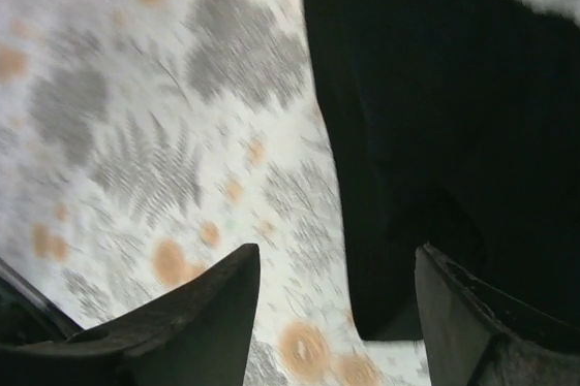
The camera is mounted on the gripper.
- How far are the pincers' tips from the dark cloth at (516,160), in inches? Just the number.
= 3.9
